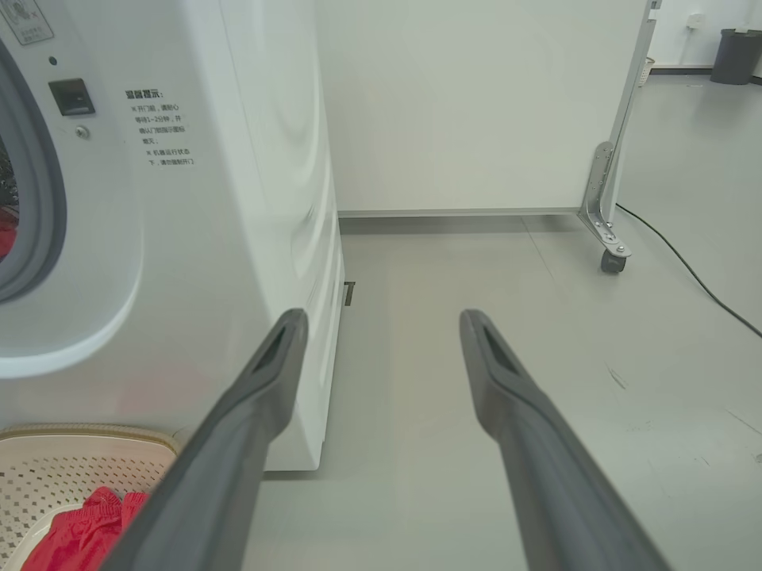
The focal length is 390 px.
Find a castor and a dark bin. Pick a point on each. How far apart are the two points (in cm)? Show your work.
Castor: pixel (610, 259), depth ≈ 80.7 cm
Dark bin: pixel (738, 56), depth ≈ 245.8 cm
Difference in the image plane ≈ 258.9 cm
Depth difference = 245.8 - 80.7 = 165.1 cm
Distance = sqrt(difference in the image plane^2 + depth difference^2) = sqrt(258.9^2 + 165.1^2) = 307.1 cm
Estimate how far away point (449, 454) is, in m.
0.53
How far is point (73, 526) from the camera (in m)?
0.42
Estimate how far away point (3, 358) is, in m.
0.38
